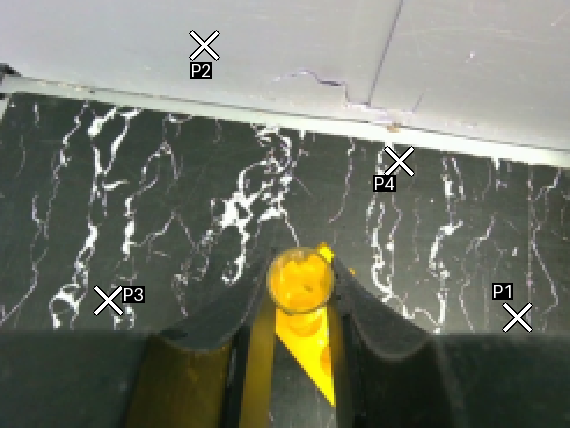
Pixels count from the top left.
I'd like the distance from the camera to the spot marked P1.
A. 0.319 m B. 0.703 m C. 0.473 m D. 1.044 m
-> A
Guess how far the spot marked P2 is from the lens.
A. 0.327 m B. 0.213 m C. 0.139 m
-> A
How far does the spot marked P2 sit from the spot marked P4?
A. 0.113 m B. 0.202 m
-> B
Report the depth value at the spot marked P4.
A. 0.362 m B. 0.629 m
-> A
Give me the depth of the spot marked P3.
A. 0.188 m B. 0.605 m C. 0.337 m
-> C
